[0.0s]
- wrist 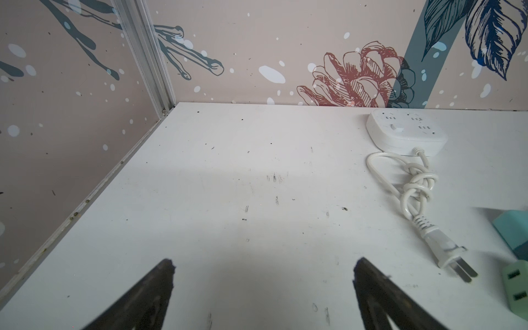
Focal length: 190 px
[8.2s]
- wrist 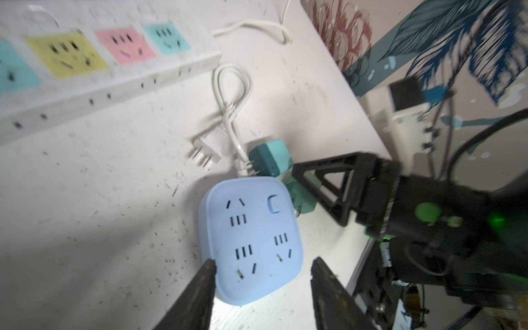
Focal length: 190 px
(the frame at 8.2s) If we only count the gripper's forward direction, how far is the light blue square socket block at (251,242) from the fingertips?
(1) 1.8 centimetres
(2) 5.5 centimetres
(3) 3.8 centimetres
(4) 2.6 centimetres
(2) 5.5 centimetres
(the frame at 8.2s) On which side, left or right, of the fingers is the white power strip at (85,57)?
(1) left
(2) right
(1) left
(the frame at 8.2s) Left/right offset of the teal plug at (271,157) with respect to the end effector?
1.3 centimetres right
